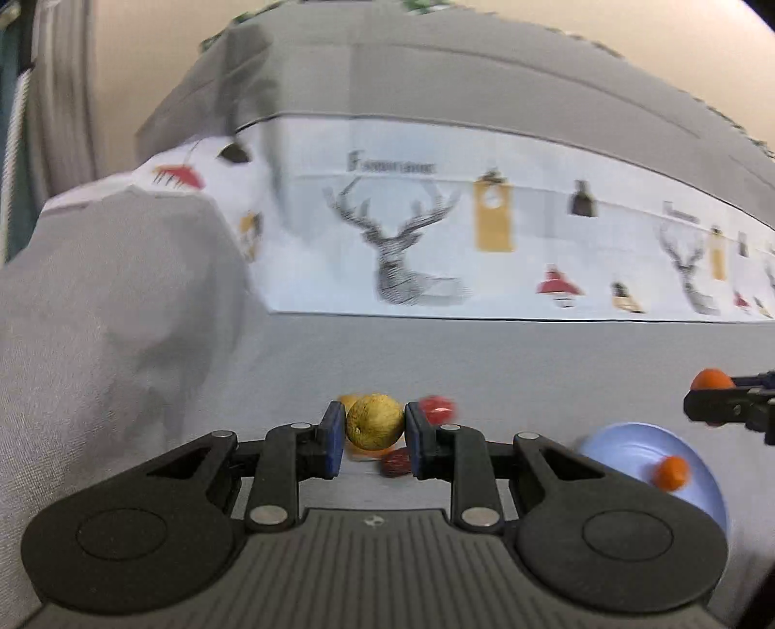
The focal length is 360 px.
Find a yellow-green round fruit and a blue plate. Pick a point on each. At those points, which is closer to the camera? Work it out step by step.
Yellow-green round fruit: at (375, 418), depth ≈ 13.9 cm
Blue plate: at (630, 448), depth ≈ 27.3 cm
Compare the depths: 13.9 < 27.3
Closer: yellow-green round fruit
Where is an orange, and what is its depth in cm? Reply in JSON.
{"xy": [666, 474], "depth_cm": 22.9}
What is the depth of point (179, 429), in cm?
24.7
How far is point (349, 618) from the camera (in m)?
0.037
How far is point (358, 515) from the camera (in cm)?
6.2
